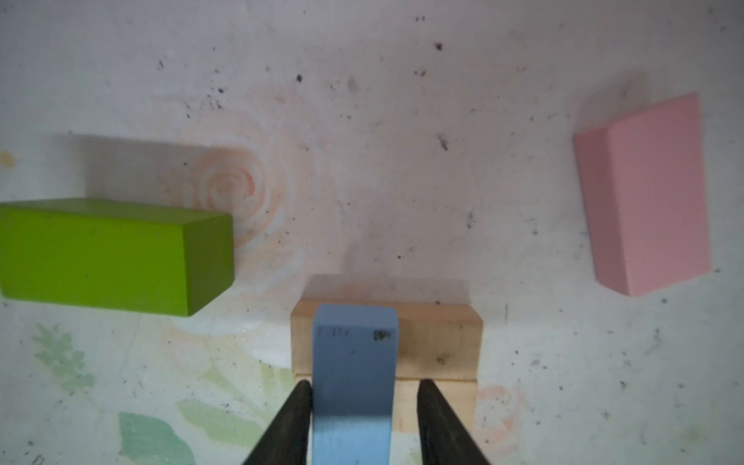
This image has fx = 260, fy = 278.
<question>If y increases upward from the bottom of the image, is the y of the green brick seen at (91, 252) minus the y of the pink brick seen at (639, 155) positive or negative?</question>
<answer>Negative</answer>
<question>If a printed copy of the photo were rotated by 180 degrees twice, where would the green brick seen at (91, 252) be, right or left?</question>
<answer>Left</answer>
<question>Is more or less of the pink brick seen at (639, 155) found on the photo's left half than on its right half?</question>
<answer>Less</answer>
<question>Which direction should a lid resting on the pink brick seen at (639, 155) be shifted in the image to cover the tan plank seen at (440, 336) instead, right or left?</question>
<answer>Left</answer>
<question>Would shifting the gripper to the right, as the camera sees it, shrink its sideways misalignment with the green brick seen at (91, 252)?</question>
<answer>No</answer>
